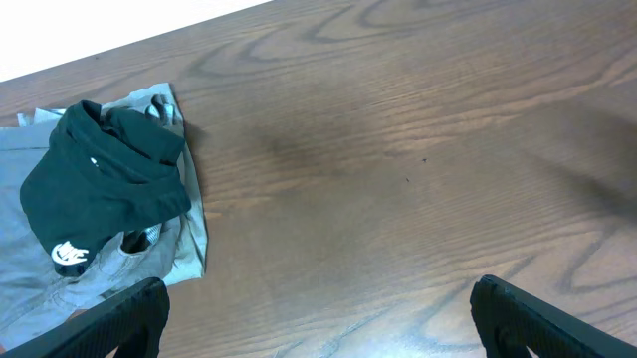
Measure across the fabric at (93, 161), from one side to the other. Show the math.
Physical size ≈ 14.9 cm
Edge pixels: (64, 114), (134, 228)
Size in the image = √((134 − 64)² + (228 − 114)²) = 134 px
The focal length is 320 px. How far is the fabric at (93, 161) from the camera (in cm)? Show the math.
Depth = focal length × physical size ÷ size in the image = 320 × 14.9 ÷ 134 = 35.6 cm
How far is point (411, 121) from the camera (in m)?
0.470
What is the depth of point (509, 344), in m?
0.082
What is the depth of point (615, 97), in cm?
46.2
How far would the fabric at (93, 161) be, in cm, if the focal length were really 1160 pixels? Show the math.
Depth = focal length × physical size ÷ size in the image = 1160 × 14.9 ÷ 134 = 129.0 cm
